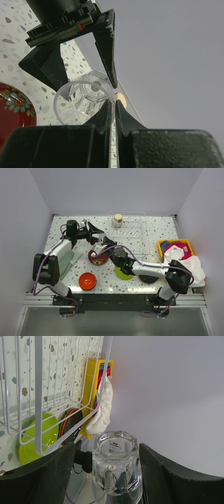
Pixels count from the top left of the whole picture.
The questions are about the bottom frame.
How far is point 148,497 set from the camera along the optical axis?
108 millimetres

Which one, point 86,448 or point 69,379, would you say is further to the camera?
point 86,448

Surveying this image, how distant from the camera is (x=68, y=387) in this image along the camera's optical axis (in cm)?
46.9

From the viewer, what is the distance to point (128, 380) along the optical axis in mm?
767

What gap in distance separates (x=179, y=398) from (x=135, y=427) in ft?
0.978

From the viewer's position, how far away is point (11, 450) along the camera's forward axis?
0.979 feet

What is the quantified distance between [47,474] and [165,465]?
73mm

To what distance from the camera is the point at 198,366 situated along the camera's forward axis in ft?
2.191

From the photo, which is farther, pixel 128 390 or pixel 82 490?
pixel 82 490

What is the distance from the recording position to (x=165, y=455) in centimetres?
86.9

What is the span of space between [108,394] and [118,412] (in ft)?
0.779

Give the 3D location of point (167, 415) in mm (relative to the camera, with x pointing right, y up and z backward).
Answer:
(307, 35, -779)

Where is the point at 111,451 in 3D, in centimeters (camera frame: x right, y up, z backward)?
(-0.3, -3.1, -13.7)

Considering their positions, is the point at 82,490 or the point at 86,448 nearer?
the point at 86,448

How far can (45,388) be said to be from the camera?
1.154ft

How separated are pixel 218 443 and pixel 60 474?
0.922 metres

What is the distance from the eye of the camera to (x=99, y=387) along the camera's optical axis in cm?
60.0
